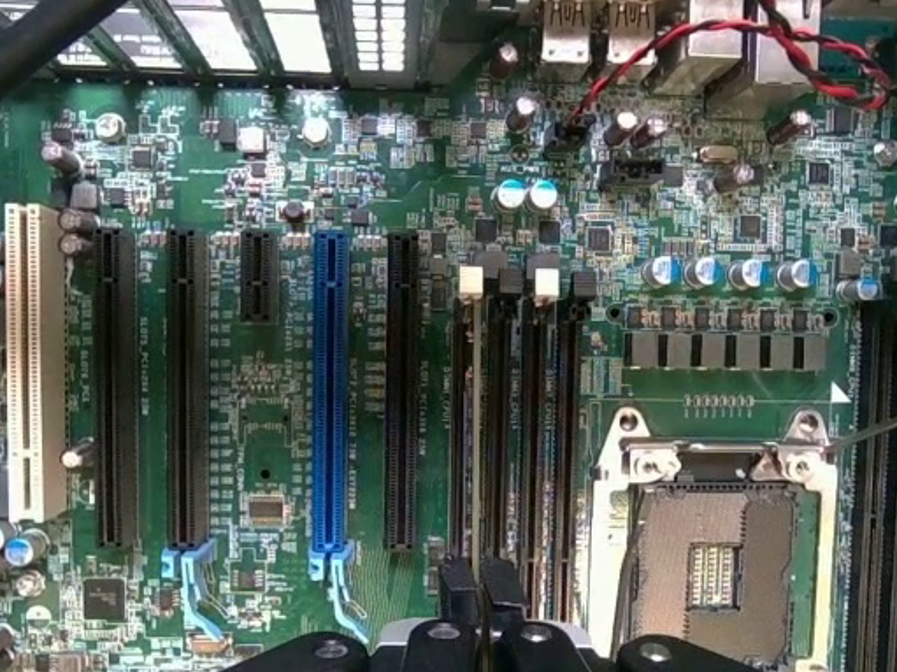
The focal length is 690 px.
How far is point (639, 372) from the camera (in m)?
0.207
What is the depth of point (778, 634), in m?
0.212
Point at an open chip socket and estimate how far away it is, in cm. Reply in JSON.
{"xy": [718, 560], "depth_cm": 20.9}
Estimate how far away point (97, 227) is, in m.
0.196
